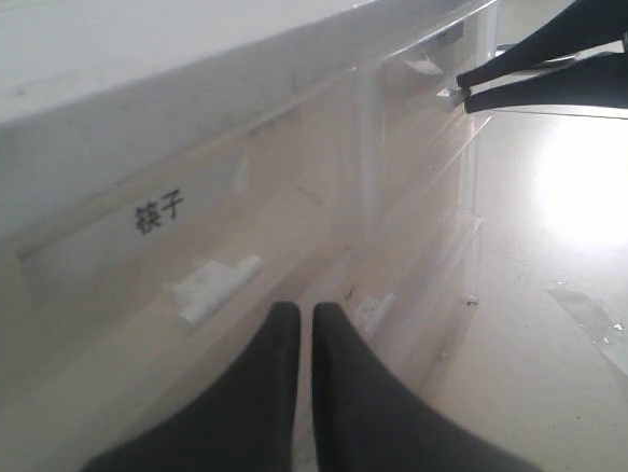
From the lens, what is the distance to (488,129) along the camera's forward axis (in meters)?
0.675

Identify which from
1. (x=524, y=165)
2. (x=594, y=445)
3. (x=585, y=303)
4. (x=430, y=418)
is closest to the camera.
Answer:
(x=430, y=418)

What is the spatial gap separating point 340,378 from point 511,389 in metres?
0.256

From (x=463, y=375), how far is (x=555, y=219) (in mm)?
215

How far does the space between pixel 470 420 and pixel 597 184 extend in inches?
12.98

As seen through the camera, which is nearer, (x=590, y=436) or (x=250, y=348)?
(x=250, y=348)

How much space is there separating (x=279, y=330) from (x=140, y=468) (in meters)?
0.047

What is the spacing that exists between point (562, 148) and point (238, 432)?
0.622 m

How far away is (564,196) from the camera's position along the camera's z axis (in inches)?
19.68

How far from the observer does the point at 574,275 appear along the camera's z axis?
39.4 centimetres

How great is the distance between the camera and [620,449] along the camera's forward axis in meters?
0.267

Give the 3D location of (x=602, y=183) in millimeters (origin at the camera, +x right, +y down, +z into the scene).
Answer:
(279, -51, 517)

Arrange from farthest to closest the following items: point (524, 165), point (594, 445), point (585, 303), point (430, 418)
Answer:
1. point (524, 165)
2. point (585, 303)
3. point (594, 445)
4. point (430, 418)

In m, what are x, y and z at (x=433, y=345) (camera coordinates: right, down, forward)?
(0.072, 0.066, 0.324)

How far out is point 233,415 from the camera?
0.232ft

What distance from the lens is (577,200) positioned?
1.612ft

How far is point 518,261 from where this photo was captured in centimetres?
41.6

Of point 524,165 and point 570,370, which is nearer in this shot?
point 570,370

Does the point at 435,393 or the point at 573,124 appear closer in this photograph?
the point at 435,393

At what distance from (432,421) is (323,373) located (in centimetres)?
2.4

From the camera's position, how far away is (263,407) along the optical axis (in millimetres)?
73

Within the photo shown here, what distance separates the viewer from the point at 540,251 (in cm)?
42.5

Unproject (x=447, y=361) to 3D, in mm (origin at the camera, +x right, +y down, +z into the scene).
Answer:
(82, 77, 329)
